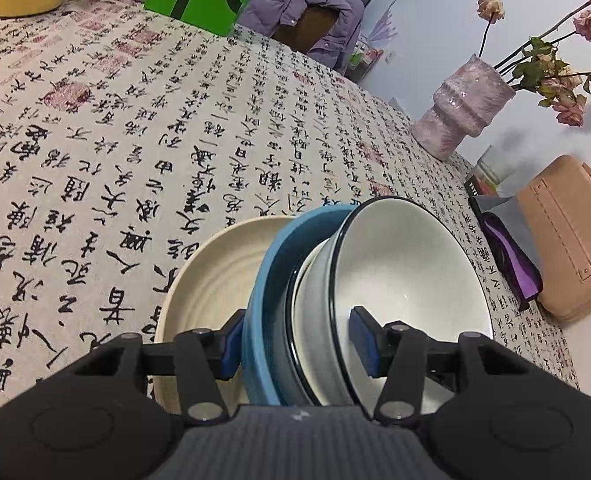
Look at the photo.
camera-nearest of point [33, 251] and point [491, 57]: point [33, 251]
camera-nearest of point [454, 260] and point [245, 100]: point [454, 260]
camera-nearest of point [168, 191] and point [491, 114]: point [168, 191]
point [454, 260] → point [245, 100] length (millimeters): 333
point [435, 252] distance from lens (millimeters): 174
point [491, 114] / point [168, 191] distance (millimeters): 666
